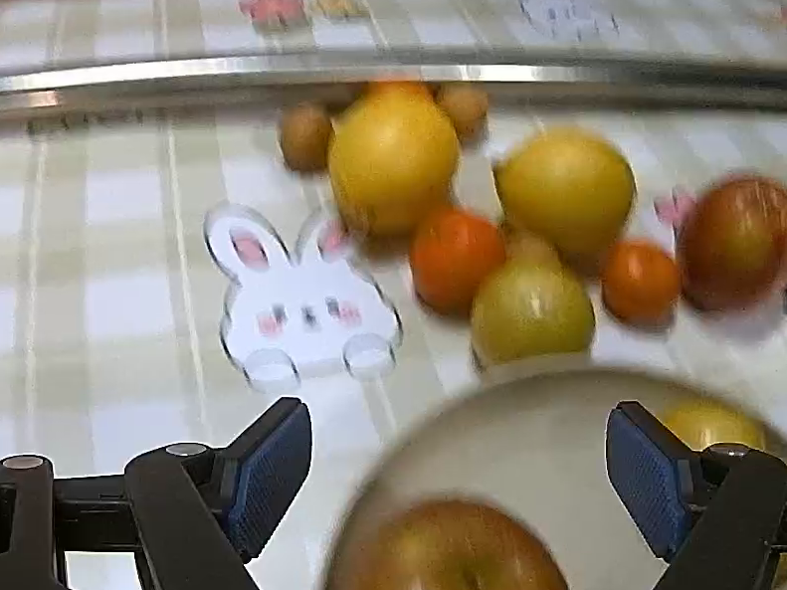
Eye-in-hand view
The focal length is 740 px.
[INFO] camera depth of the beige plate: 10.1 inches
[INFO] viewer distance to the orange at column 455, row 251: 11.4 inches
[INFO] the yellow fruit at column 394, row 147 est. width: 2.1 inches
